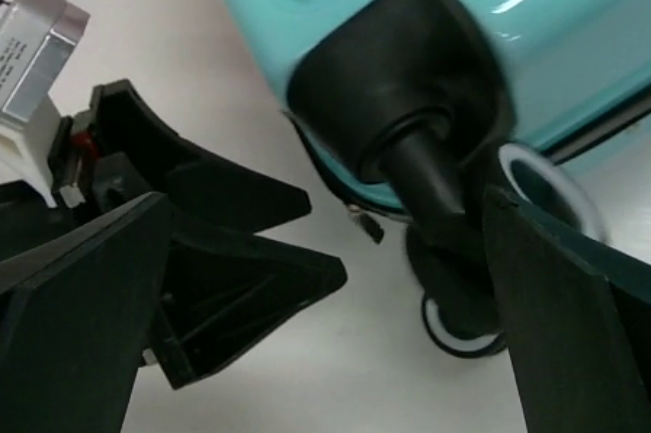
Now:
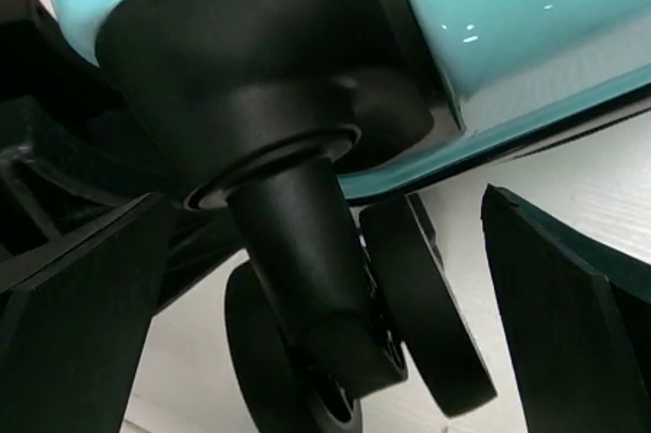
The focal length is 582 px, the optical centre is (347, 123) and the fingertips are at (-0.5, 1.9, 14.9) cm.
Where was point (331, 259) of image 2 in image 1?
[446, 185]
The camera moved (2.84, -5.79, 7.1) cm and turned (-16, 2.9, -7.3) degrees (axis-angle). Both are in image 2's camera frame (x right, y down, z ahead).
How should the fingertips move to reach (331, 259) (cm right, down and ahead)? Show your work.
Same point in image 1: (446, 185)
Lens distortion: small
Without the rotation = (446, 185) rotated by (16, -2.9, 7.3) degrees = (418, 32)
Parallax in y = 32 - 259 = -227 px
Pixels from centre = 32 - 123 = -91 px
Depth = (focal length · move down - pixels from centre · move ahead) / parallax = (582 · (-5.79) - (-91) · 7.1) / (-227) = (-3369.78 - (-646.1)) / (-227) = -2723.68 / (-227) = 12.0 cm
Right of the camera = (x - centre x) · depth / focal length = (331 - 347) · 12.0 / 582 = -0.3 cm
Down from the camera = (y - centre y) · depth / focal length = (259 - 123) · 12.0 / 582 = 2.8 cm
Offset = (right, down, depth) - fingertips = (-0.3, 2.8, 12.0) - (-0.5, 1.9, 14.9) = (0.2, 0.9, -2.9) cm
Is that point where the fingertips would close? maybe
